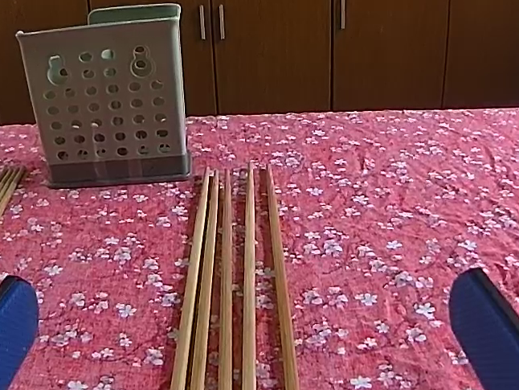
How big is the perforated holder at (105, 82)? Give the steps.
Real size ≈ 15.5 cm
Edges: (97, 9), (111, 183)
Apparent size = √((111 - 97)² + (183 - 9)²) = 175 px
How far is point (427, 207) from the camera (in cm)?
38.2
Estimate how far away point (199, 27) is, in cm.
151.9
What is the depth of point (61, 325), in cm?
27.1
